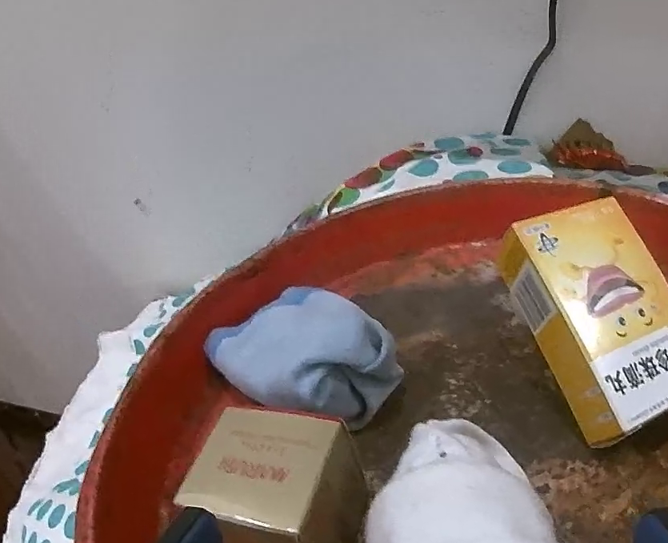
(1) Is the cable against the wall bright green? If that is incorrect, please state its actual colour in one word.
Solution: Black
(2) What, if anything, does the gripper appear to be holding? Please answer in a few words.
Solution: Nothing, as far as visible.
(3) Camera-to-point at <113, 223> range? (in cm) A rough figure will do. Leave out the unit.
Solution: 64
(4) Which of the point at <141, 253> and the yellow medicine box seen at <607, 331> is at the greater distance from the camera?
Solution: point at <141, 253>
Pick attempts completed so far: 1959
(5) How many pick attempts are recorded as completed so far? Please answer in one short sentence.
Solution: A total of 1959 pick attempts have been completed so far.
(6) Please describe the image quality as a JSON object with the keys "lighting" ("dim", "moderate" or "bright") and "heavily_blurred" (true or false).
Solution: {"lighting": "moderate", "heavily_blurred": false}
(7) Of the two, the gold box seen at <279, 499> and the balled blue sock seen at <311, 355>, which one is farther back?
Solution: balled blue sock
